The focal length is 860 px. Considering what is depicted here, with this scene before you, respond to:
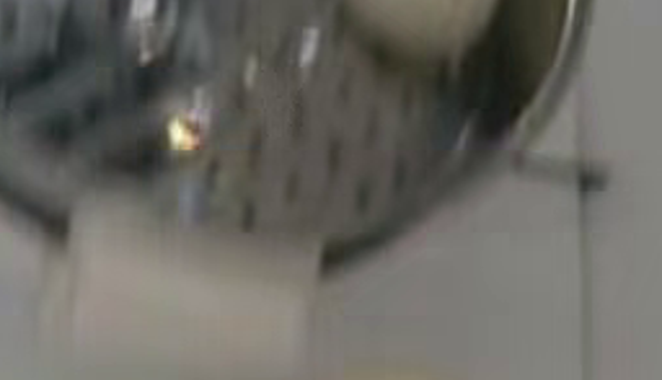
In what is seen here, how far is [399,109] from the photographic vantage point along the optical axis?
1.298 feet

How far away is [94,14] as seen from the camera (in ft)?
1.164

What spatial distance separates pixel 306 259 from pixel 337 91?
112 mm

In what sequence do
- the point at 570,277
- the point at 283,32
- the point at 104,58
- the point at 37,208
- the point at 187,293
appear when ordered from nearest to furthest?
the point at 187,293
the point at 37,208
the point at 104,58
the point at 283,32
the point at 570,277

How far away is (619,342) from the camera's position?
1.878 feet

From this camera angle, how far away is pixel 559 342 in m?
0.567

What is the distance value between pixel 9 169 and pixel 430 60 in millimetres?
189

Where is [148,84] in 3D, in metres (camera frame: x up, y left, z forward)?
(0.042, 0.073, 0.355)

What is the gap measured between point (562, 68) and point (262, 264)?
15.0 centimetres

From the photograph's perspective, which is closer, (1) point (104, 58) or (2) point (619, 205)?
(1) point (104, 58)

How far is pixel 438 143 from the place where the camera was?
39.3 cm

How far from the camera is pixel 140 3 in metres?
0.364

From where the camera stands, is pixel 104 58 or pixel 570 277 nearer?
pixel 104 58

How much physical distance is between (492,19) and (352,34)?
63 millimetres

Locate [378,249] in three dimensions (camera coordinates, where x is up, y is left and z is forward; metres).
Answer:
(-0.023, -0.018, 0.326)

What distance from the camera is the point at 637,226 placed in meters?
0.605

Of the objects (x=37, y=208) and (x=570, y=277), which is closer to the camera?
(x=37, y=208)

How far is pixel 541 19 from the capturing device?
373mm

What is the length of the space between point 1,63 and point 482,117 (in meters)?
0.197

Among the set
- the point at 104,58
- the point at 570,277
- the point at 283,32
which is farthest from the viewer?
the point at 570,277

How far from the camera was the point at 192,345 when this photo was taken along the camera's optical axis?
0.286 meters

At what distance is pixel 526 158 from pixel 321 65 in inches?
10.30

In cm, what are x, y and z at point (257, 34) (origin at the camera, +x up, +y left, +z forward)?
(6.5, 3.1, 38.0)
